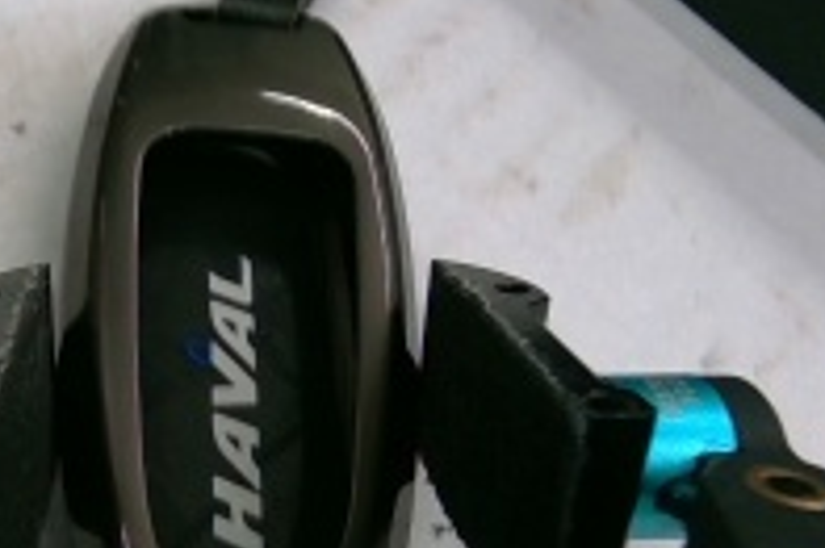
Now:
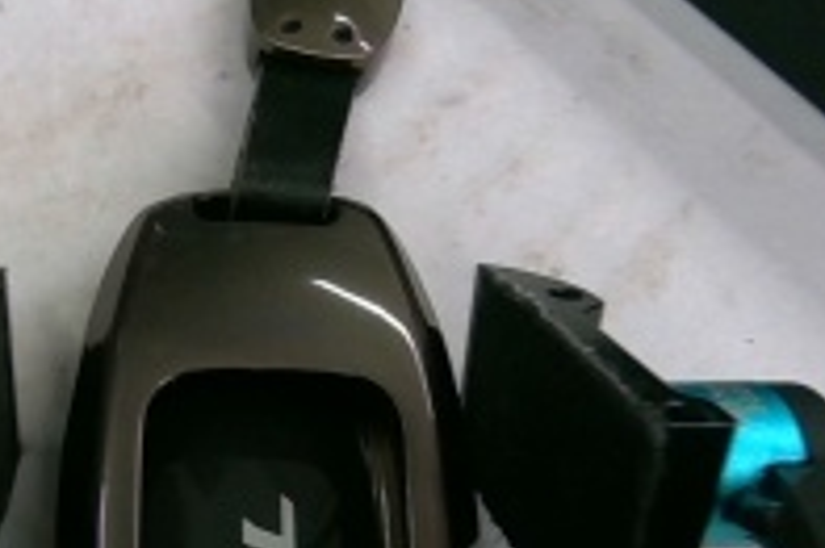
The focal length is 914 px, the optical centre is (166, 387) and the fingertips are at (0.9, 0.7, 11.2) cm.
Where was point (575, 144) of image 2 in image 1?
[540, 76]
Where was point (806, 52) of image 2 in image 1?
out of view
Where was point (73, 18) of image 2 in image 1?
out of view
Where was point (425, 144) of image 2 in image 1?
[413, 77]
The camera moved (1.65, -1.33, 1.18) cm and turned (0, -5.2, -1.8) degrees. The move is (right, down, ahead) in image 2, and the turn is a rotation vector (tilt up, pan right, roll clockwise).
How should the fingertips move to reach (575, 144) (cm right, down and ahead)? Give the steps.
Match in image 1: (540, 76)
Lens distortion: small
Corrected for the turn = (540, 76) rotated by (0, 5.2, 1.8) degrees = (651, 76)
Disparity in x = 651 - 575 = 76 px
Pixels from centre = 651 - 166 = 485 px
Depth = (focal length × move right - pixels from centre × move ahead) / disparity = (914 × 1.65 - 485 × 1.18) / 76 = (1508.1 - 572.3) / 76 = 935.8 / 76 = 12.3 cm
Right of the camera = (x - centre x) × depth / focal length = (575 - 166) × 12.3 / 914 = 5.5 cm
Down from the camera = (y - centre y) × depth / focal length = (144 - 387) × 12.3 / 914 = -3.3 cm
From the fingertips = (right, down, depth) - fingertips = (5.5, -3.3, 12.3) - (0.9, 0.7, 11.2) = (4.6, -4.0, 1.1) cm
Between the fingers? no
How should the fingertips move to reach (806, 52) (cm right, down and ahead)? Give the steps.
Match in image 1: out of view, so can't triangulate
Depth by eye ≈ 12.0 cm
Right of the camera = (x - centre x) × depth / focal length = (806 - 166) × 12.0 / 914 = 8.4 cm
Down from the camera = (y - centre y) × depth / focal length = (52 - 387) × 12.0 / 914 = -4.4 cm
From the fingertips = (right, down, depth) - fingertips = (8.4, -4.4, 12.0) - (0.9, 0.7, 11.2) = (7.5, -5.1, 0.8) cm
Between the fingers? no
